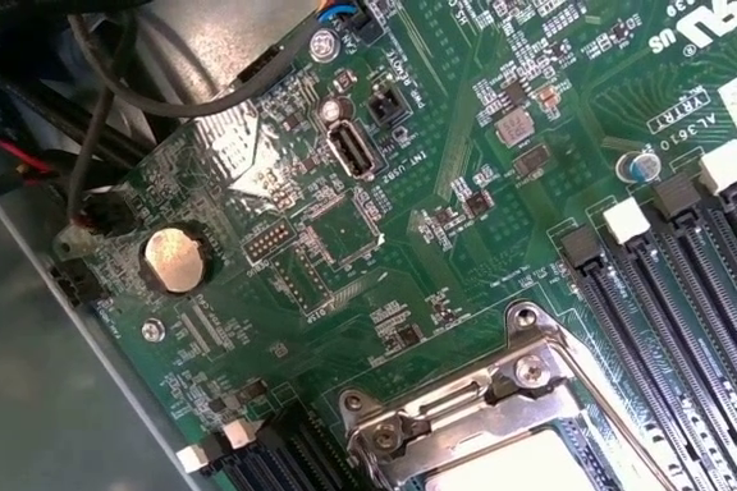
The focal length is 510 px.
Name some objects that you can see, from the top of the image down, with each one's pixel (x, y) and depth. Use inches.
silver screw: [324, 44]; 5.0 in
black cable: [123, 53]; 5.2 in
green circuit board: [372, 220]; 5.5 in
black memory slot: [639, 267]; 4.8 in
black memory slot: [704, 288]; 4.7 in
silver screw: [526, 317]; 5.4 in
silver screw: [152, 330]; 6.6 in
silver screw: [531, 371]; 5.3 in
silver screw: [385, 435]; 6.0 in

